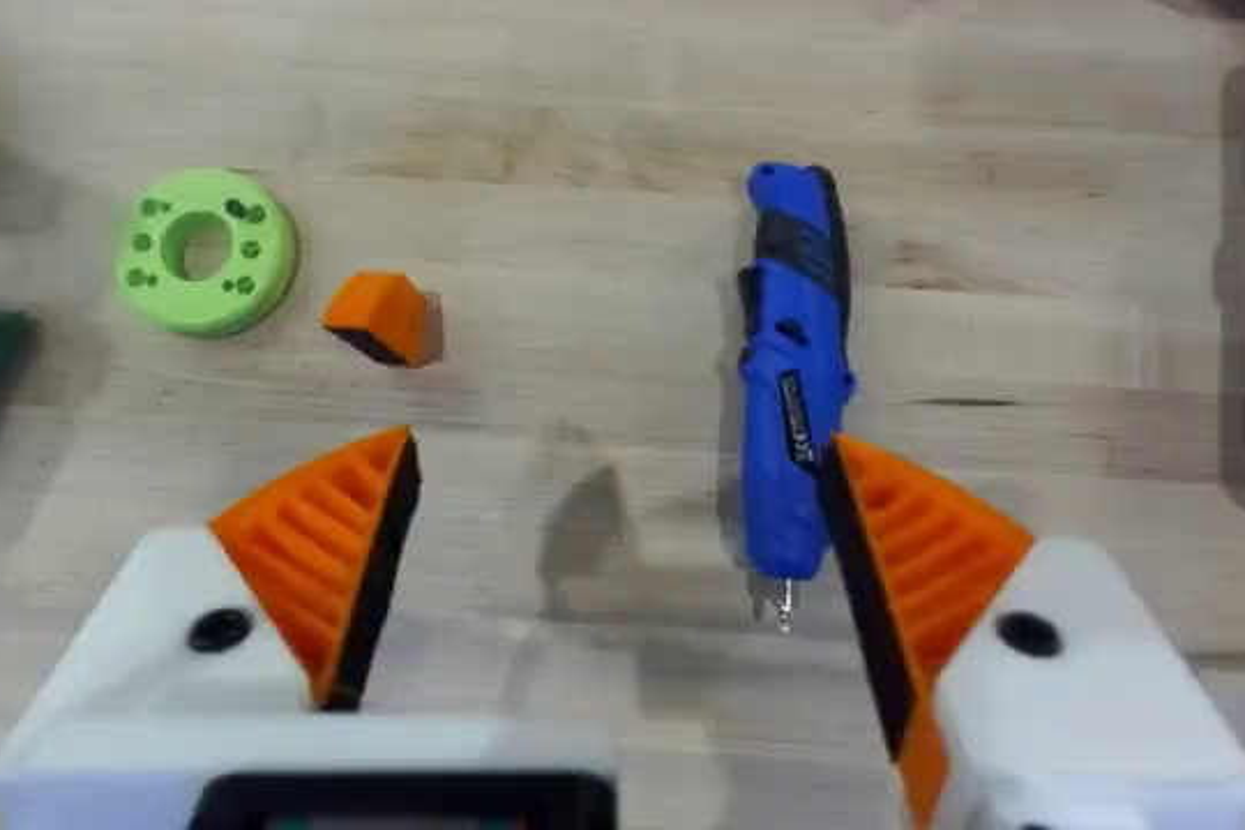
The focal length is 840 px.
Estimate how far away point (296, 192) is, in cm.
46.0
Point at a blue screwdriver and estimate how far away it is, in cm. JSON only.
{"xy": [798, 277], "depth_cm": 40.3}
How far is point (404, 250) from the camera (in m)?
0.452
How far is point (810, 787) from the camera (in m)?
0.404
